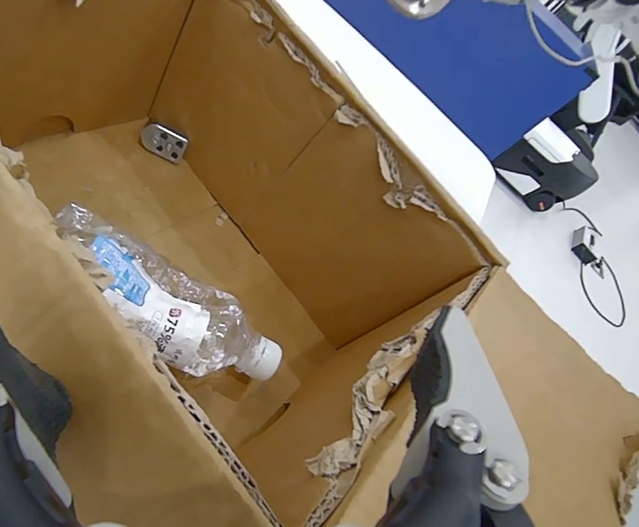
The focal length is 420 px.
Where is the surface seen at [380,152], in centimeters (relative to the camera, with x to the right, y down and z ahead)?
(4.0, -7.5, 30.4)

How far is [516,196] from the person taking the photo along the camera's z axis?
2.718 metres

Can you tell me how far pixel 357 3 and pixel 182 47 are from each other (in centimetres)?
90.0

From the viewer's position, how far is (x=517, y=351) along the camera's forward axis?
0.254 metres

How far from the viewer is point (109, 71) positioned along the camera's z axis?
0.315 metres

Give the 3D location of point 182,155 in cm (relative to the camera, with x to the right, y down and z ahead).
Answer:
(-12.4, -10.0, 37.9)

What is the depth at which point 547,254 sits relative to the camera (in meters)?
2.535

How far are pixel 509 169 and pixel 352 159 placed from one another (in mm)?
2540

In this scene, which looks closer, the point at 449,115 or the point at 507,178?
the point at 449,115

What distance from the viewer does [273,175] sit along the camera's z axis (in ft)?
1.161

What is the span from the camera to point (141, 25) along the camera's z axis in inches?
11.96

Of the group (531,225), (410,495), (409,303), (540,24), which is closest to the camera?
(410,495)

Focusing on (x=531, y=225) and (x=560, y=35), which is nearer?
(x=560, y=35)

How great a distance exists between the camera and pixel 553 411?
0.243 m

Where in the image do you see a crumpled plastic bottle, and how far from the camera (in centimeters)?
(172,318), 24.6 centimeters

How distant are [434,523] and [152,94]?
405 mm

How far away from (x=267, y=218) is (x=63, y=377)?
0.269 meters

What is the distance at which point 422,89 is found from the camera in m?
1.145
